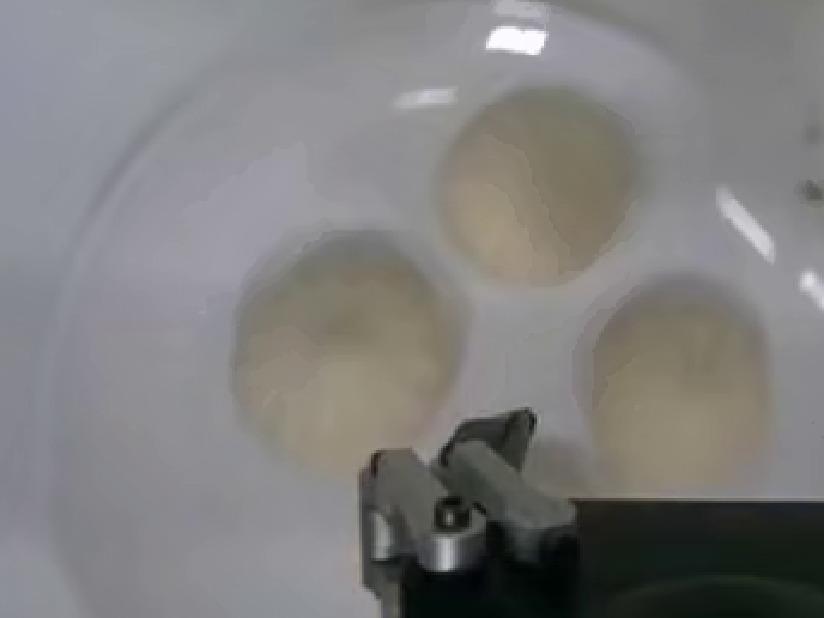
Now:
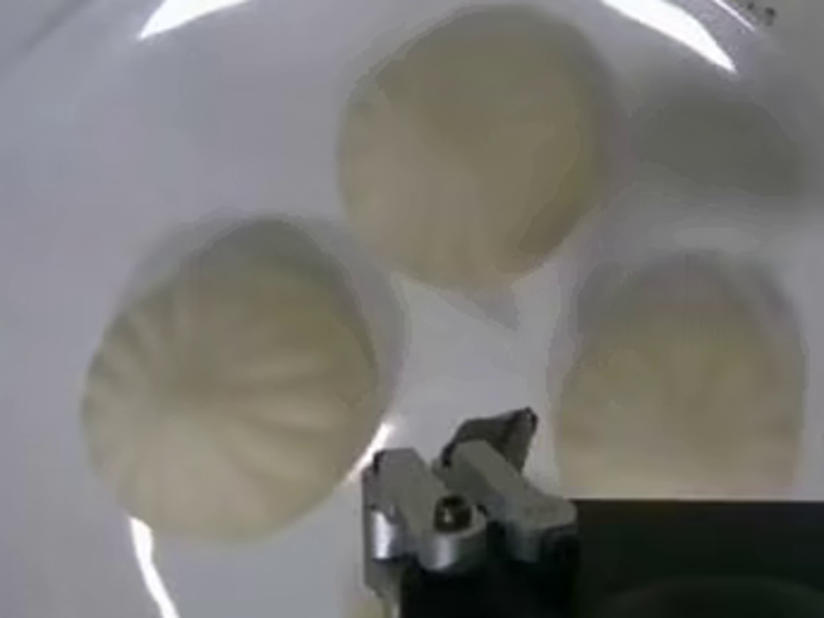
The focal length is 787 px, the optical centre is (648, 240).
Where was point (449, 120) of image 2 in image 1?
[511, 167]
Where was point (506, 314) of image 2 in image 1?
[546, 316]
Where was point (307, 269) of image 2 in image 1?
[395, 273]
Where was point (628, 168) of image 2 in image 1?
[642, 211]
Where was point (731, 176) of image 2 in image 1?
[716, 220]
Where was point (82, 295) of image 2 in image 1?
[215, 283]
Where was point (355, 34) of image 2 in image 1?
[447, 100]
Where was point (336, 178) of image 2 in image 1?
[423, 205]
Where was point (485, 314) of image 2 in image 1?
[529, 316]
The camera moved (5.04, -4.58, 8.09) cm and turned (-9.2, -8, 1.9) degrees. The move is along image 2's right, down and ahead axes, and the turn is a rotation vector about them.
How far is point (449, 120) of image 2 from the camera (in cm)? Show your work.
Match in image 1: (511, 167)
Lens distortion: small
Without the rotation = (511, 167) rotated by (9.2, 8, -1.9) degrees = (616, 41)
Parallax in x = 616 - 449 = 167 px
Pixels from centre = 616 - 648 = -32 px
Depth = (focal length * move right - pixels from centre * move ahead) / parallax = (787 * 5.04 - (-32) * 8.09) / 167 = (3966.48 - (-258.88)) / 167 = 4225.36 / 167 = 25.3 cm
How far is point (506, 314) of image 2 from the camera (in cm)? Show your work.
Match in image 1: (546, 316)
Lens distortion: small
Without the rotation = (546, 316) rotated by (9.2, 8, -1.9) degrees = (657, 191)
Parallax in x = 657 - 506 = 151 px
Pixels from centre = 657 - 648 = 9 px
Depth = (focal length * move right - pixels from centre * move ahead) / parallax = (787 * 5.04 - 9 * 8.09) / 151 = (3966.48 - 72.81) / 151 = 3893.67 / 151 = 25.8 cm
